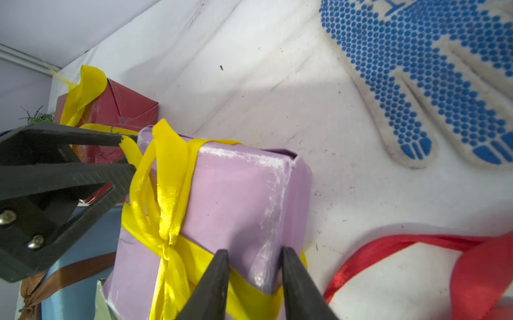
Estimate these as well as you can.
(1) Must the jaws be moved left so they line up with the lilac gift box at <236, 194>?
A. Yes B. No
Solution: A
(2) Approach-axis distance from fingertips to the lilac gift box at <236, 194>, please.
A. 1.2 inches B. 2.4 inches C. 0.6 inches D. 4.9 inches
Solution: C
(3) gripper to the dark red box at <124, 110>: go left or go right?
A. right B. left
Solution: B
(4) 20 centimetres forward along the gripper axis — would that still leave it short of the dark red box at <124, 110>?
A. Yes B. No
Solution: B
